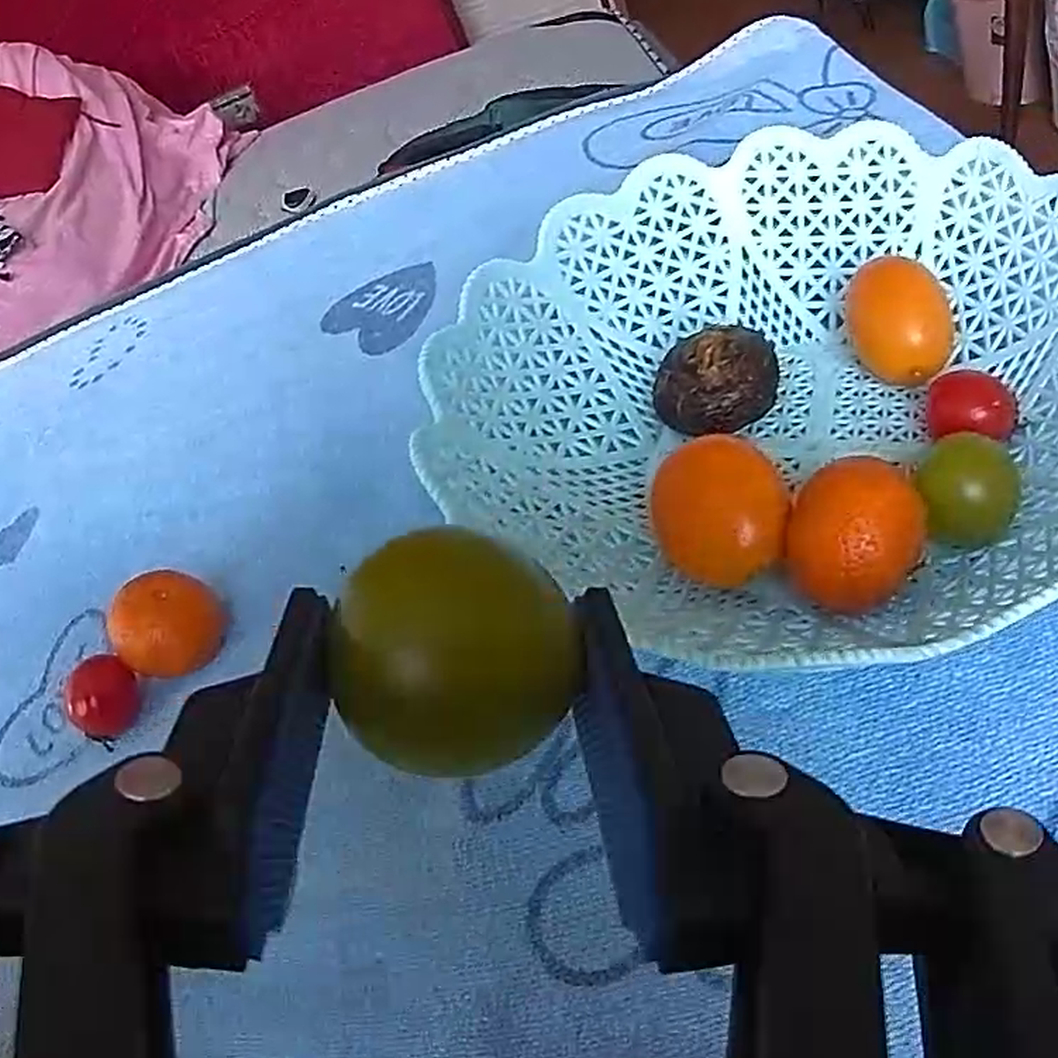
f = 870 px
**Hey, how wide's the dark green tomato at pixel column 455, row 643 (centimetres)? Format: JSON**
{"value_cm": 3.1}

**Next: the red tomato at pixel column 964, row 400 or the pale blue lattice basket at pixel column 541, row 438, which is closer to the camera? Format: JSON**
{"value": "red tomato"}

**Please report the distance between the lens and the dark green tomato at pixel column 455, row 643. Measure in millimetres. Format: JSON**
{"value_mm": 100}

